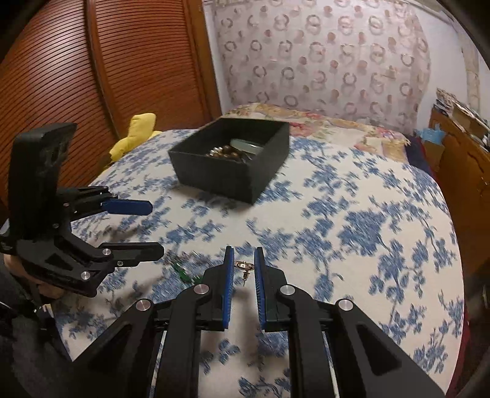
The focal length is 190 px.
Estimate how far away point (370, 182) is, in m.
0.220
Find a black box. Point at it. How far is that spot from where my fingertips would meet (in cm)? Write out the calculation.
Where the fingertips would meet: at (245, 258), depth ≈ 12.9 cm
Black box: at (220, 176), depth ≈ 21.1 cm
Forward = object depth - fingertip depth = 21.1 - 12.9 = 8.2 cm
Right of the fingertips ≈ -2.8 cm
Down from the fingertips ≈ -7.1 cm
Total distance = √(forward² + right² + down²) = √(8.2² + (-2.8)² + (-7.1)²) = 11.2 cm
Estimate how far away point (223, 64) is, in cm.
178.6
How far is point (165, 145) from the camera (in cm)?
40.5
